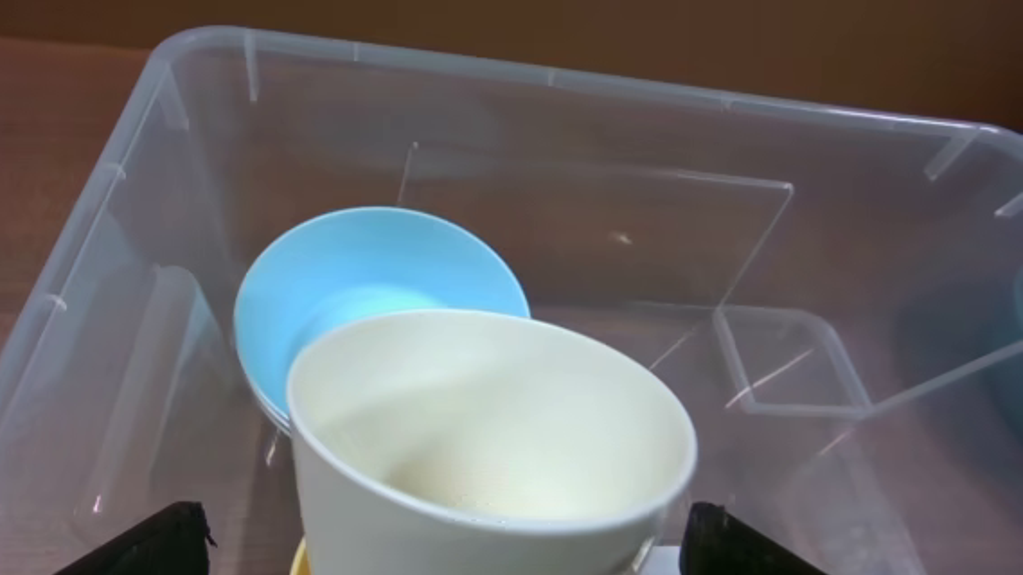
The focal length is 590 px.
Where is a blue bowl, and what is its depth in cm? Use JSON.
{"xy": [373, 261], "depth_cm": 27.7}
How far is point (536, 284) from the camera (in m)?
0.33
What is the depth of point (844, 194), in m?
0.29
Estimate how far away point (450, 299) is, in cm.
27.8
